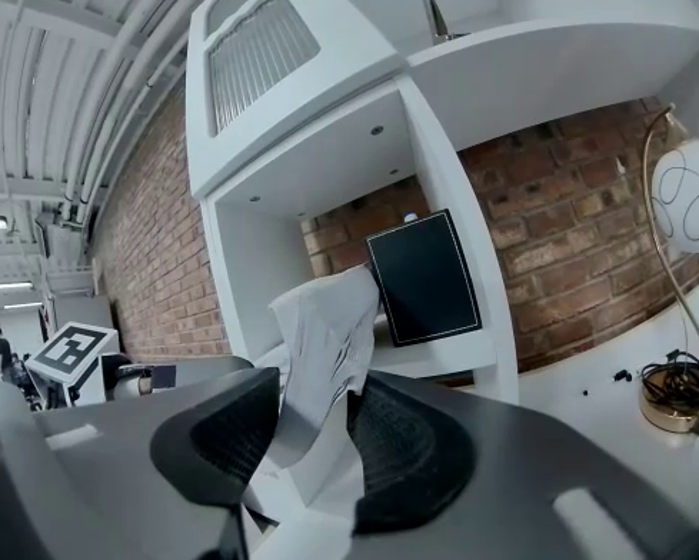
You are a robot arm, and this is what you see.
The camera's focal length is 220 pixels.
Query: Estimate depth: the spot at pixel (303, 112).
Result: roughly 17 cm
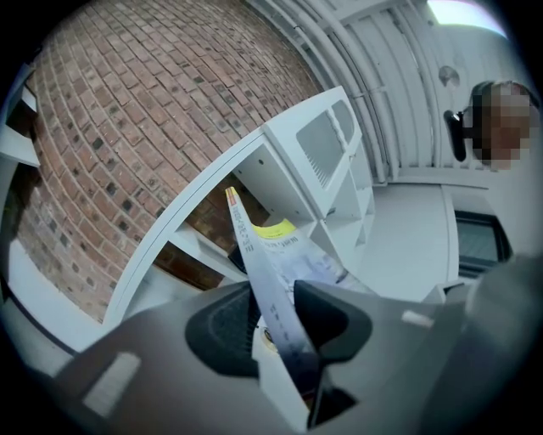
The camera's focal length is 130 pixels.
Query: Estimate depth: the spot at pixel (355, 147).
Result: roughly 51 cm
